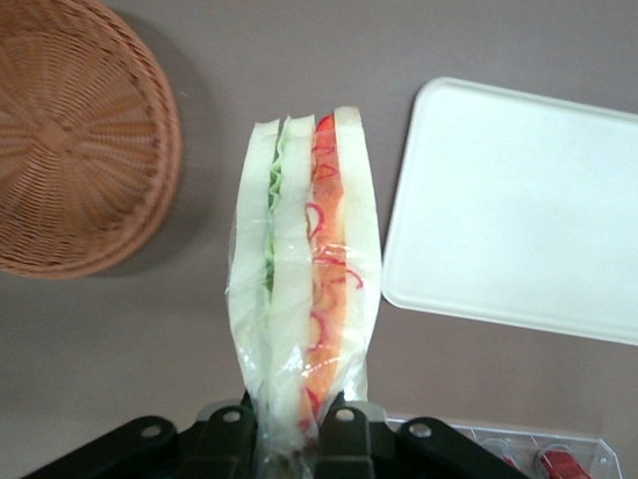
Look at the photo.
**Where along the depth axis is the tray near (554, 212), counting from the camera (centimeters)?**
51.6 cm

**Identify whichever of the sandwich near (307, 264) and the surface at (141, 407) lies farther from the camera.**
The surface at (141, 407)

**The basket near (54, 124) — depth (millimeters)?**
490 mm

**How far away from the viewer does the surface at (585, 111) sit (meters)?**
0.491 m

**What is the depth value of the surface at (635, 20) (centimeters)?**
47.2 cm

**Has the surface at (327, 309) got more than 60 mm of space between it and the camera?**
Yep

